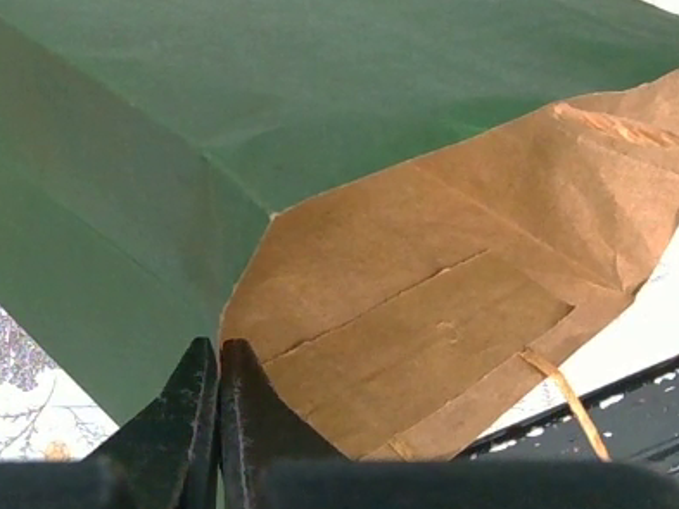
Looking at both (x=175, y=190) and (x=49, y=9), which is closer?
(x=175, y=190)

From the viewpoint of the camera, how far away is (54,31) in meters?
0.148

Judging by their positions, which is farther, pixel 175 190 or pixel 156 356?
pixel 156 356

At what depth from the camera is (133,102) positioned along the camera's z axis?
0.436 feet

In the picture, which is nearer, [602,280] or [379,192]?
[379,192]

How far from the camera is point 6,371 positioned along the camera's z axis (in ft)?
1.501

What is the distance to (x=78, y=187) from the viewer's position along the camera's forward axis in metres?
0.154

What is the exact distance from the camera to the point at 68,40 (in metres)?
0.147

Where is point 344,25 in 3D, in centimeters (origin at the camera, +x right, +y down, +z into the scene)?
(0.1, -5.3, 17.4)

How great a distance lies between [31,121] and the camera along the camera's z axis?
157 mm

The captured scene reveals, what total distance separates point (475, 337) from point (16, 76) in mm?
161

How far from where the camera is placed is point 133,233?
0.147m

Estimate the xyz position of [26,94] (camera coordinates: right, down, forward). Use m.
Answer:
(-0.068, -0.035, 0.154)

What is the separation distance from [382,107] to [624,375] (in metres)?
0.386

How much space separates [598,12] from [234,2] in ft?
0.338

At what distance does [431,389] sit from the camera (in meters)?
0.229

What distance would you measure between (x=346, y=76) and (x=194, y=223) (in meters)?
0.048
